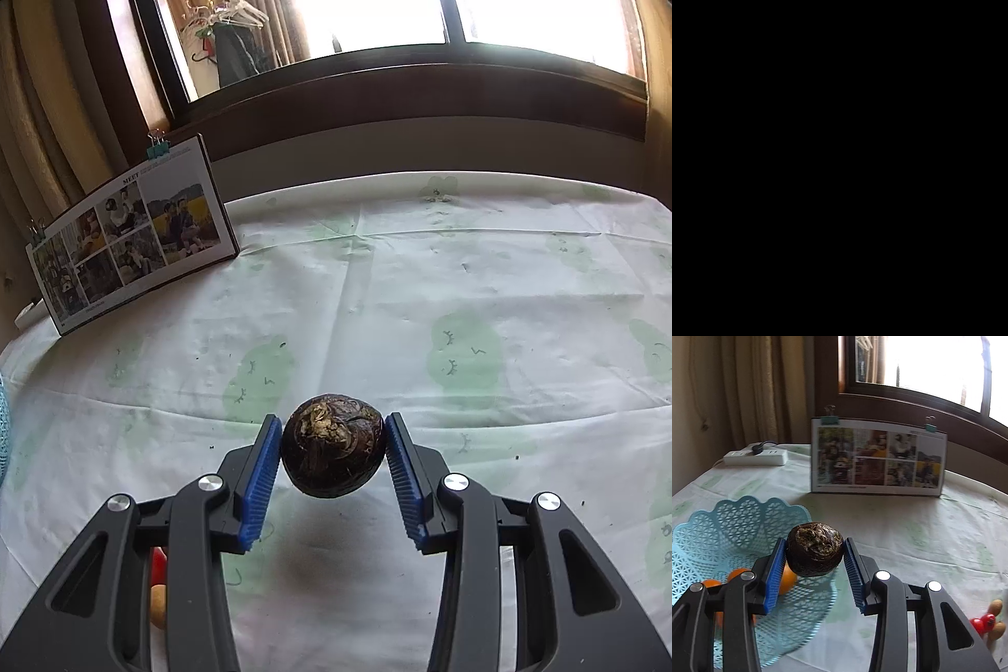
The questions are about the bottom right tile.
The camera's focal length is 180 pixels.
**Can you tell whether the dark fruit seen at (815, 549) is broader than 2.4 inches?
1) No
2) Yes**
1

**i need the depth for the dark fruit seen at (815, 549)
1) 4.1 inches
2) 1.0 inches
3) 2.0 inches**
1

